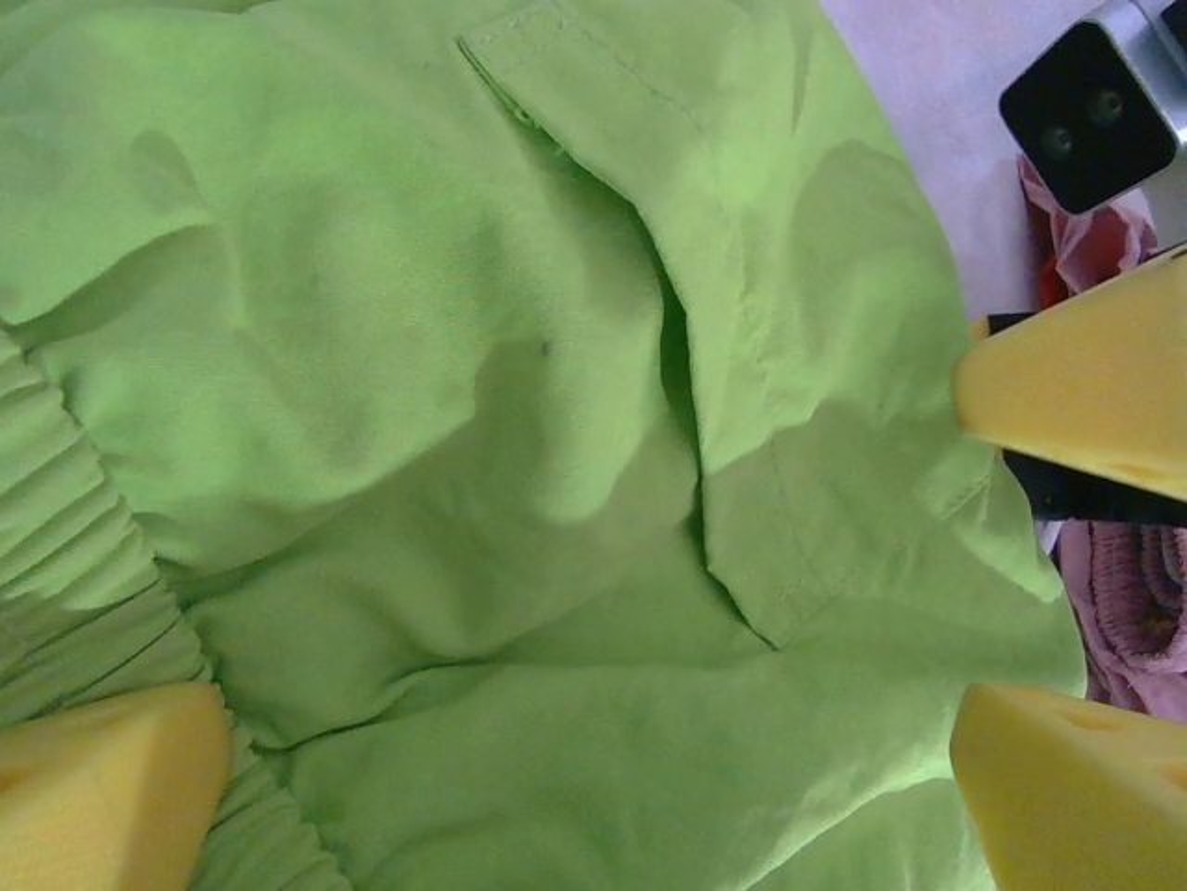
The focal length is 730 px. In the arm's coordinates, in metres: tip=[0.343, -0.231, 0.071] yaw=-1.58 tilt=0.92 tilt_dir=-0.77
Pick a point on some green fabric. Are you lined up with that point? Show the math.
Green fabric: pixel (520, 372)
Where the gripper would land, going straight down: (489, 701)
Gap right in the picture ≈ 0.000 m
Gap up in the picture ≈ 0.049 m
Picture right, in the arm's axes = (cos(yaw), sin(yaw)) = (cos(-1.58), sin(-1.58)) = (-0.009, -1.000)
Picture up, in the arm's axes = (-sin(yaw), cos(yaw)) = (1.000, -0.009)
Move = gap right * picture right + gap up * picture up = 0.000 * (-0.009, -1.000) + 0.049 * (1.000, -0.009) = (0.049, 0.000) m
Target = tip + move = (0.343, -0.231) + (0.049, 0.000) = (0.392, -0.231) m
Distance to move = sqrt(0.049^2 + 0.000^2) = 0.049 m
Lined up (within 0.02 m)? 0.049 >= 0.02, so no
